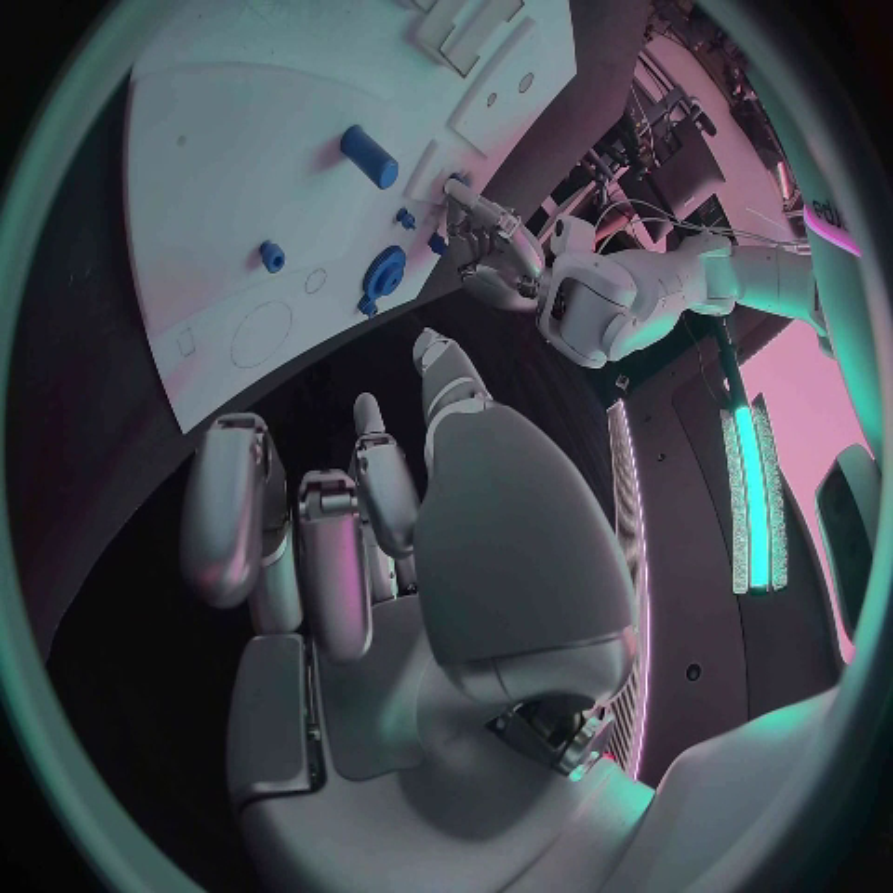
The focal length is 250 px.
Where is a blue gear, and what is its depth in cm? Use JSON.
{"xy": [382, 278], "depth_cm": 26.1}
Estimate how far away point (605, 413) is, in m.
2.399
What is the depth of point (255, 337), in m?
0.174
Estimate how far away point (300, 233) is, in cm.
12.9
